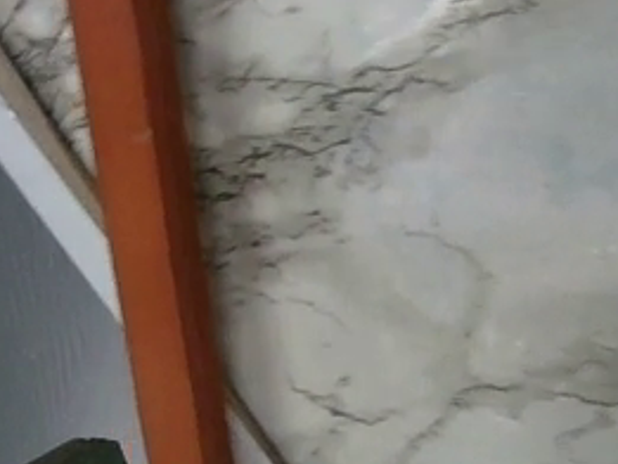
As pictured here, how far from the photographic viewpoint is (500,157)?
7.99 inches

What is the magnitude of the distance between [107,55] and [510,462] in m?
0.14

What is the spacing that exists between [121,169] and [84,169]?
45 millimetres

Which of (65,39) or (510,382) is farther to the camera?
(65,39)

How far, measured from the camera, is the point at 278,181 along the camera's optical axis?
23.9 cm

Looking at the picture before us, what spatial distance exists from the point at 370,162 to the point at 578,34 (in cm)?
5.8

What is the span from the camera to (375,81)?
216 millimetres

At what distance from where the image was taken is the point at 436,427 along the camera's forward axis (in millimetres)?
230

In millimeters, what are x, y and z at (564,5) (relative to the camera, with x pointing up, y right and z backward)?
(45, 51, -187)

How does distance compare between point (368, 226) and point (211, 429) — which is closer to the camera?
point (368, 226)

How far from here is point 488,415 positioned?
0.22 metres

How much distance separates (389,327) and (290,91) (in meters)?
0.06

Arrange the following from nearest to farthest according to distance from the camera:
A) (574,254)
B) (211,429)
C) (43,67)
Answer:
(574,254)
(211,429)
(43,67)

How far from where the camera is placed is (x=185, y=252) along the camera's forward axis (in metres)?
0.24

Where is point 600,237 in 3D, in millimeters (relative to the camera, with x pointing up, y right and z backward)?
(-1, 62, -194)

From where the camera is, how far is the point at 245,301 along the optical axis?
255 millimetres

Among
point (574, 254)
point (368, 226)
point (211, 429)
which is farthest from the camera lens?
point (211, 429)

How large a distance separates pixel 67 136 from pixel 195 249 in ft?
0.20

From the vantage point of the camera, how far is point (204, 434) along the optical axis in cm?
24.6

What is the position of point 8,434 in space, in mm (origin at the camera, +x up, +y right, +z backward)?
(-70, -102, -326)

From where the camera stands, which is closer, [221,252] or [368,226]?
[368,226]

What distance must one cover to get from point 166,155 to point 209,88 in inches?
0.93

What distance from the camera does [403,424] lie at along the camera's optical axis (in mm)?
236
